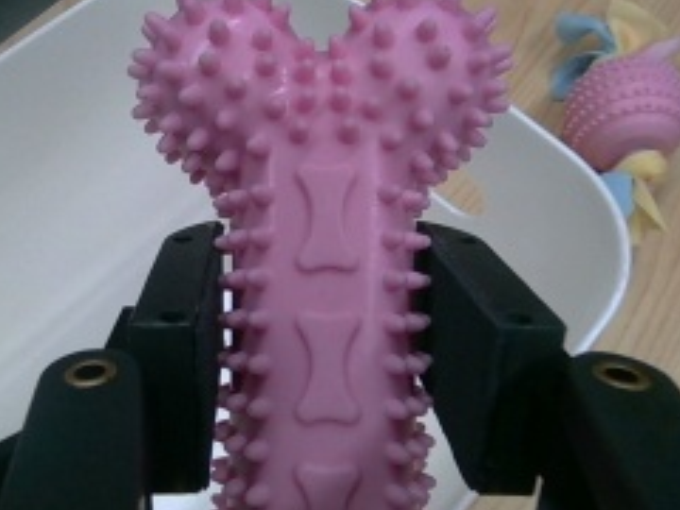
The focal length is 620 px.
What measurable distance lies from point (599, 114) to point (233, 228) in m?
0.276

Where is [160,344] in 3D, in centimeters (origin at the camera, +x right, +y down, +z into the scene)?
(-2.1, 1.0, 7.0)

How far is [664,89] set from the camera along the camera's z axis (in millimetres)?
303

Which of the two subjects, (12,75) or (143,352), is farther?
(12,75)

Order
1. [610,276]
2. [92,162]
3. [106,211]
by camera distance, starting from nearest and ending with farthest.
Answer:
[610,276]
[92,162]
[106,211]

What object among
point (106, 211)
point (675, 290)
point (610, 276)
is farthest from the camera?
point (675, 290)

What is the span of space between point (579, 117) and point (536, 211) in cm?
14.5

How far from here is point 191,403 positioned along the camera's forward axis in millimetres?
72

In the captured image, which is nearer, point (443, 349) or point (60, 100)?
point (443, 349)

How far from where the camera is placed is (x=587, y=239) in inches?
7.05

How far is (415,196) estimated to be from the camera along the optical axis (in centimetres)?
7.7

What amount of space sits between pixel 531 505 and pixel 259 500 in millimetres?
243

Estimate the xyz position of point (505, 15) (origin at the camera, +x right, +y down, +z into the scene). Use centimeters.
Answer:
(10.0, -14.7, 39.0)

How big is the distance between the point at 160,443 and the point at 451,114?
54 millimetres

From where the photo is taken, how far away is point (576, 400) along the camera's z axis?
0.227ft

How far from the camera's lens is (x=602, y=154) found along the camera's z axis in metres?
0.314

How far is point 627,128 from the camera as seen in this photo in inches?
11.95

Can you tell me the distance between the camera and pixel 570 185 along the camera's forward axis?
0.178m

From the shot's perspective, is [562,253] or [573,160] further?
[562,253]

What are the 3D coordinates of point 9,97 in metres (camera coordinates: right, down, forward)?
(-0.108, -0.051, 0.187)

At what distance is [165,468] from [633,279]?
0.300 metres

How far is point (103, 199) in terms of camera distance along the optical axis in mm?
258
